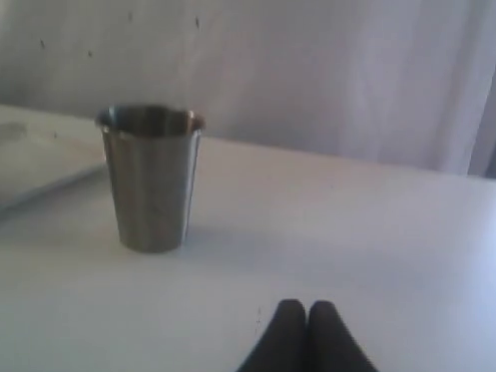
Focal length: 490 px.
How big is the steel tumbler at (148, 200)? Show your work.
Actual size ~ 13.7 cm
Edges: (147, 253), (151, 105)
Apparent size = sqrt((151 - 147)**2 + (253 - 105)**2) = 148 px
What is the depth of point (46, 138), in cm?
68.8
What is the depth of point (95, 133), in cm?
72.4
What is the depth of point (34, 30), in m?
0.717
